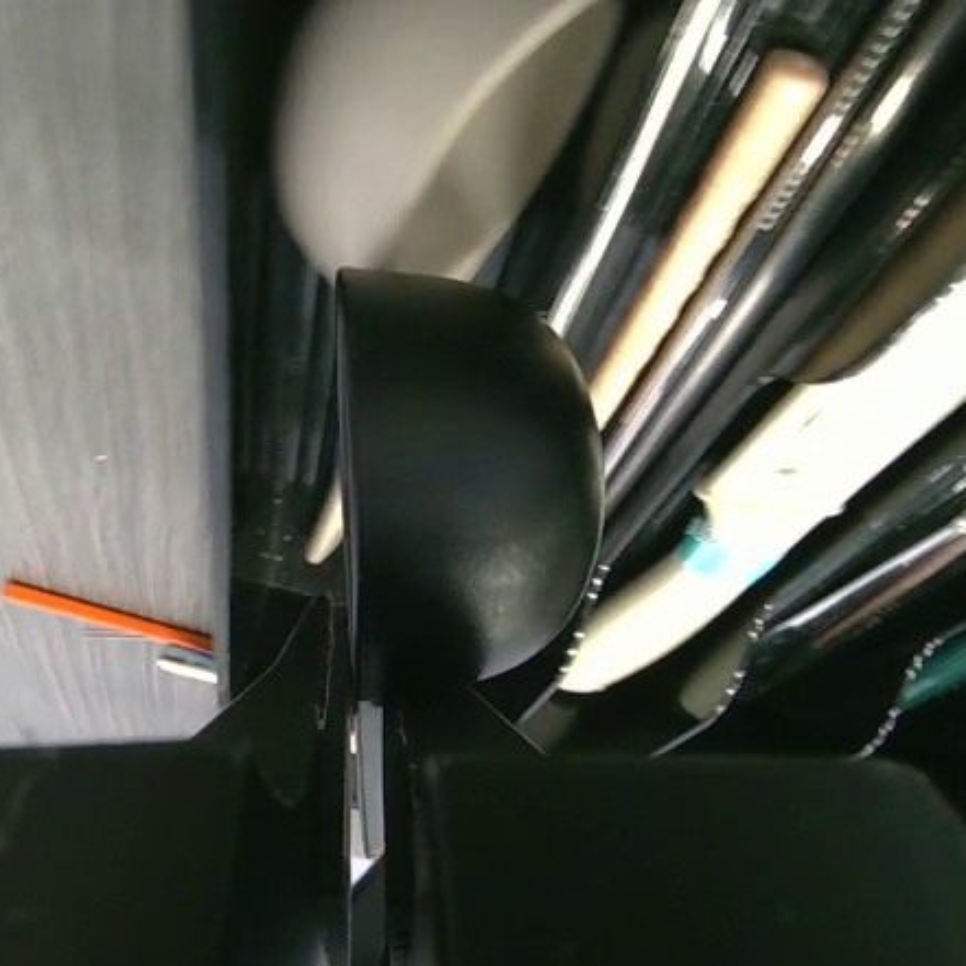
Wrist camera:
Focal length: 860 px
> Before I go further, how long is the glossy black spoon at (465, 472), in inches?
I'd guess 1.8 inches.
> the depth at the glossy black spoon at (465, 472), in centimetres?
Its depth is about 8.8 centimetres.
